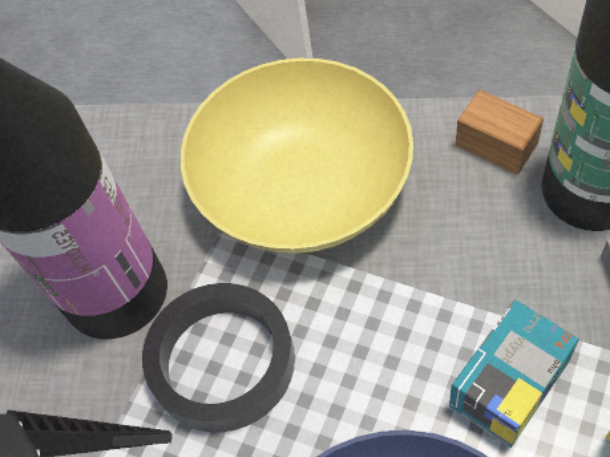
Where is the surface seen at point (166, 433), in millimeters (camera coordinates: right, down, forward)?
(-76, 114, 473)

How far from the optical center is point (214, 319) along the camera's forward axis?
1.989 feet

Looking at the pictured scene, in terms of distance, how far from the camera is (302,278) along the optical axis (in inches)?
24.23

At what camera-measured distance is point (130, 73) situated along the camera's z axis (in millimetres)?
1887

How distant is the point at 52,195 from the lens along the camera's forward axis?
0.464 metres

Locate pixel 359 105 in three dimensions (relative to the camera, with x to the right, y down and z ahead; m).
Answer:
(0.043, -0.096, 0.659)

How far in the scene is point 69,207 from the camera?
0.479 metres

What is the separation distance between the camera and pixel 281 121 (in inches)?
26.65

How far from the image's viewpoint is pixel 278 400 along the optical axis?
567 millimetres

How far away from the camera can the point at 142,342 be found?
1.985 ft

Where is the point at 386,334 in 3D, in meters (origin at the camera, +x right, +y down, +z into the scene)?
(0.057, 0.074, 0.586)

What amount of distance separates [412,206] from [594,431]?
212 millimetres

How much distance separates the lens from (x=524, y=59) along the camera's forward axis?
5.899 feet

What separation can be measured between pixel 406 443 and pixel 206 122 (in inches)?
11.42
